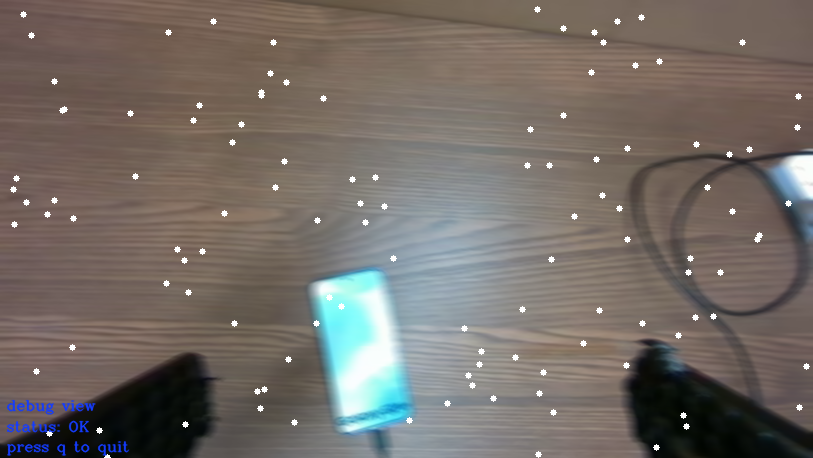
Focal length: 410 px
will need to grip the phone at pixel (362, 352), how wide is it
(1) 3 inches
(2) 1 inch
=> (1) 3 inches
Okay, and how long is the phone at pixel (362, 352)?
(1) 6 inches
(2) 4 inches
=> (1) 6 inches
